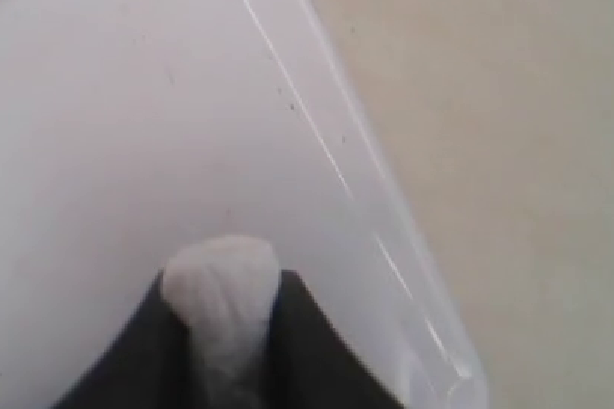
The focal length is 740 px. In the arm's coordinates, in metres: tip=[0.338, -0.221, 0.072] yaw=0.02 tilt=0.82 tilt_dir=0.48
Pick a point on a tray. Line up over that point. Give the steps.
Tray: pixel (44, 68)
Spot straight below the gripper: (13, 256)
Gap right in the image ≈ 0.010 m
Gap up in the image ≈ 0.044 m
Image right, in the arm's axes = (cos(yaw), sin(yaw)) = (cos(0.02), sin(0.02)) = (1.000, 0.020)
Image up, in the arm's axes = (-sin(yaw), cos(yaw)) = (-0.020, 1.000)
Move = gap right × image right + gap up × image up = 0.010 × (1.000, 0.020) + 0.044 × (-0.020, 1.000) = (0.009, 0.044) m
Target = tip + move = (0.338, -0.221) + (0.009, 0.044) = (0.347, -0.177) m
Distance to move = √(0.009² + 0.044²) = 0.045 m
Lined up already (within 0.02 m)? 0.045 ≥ 0.02, so no
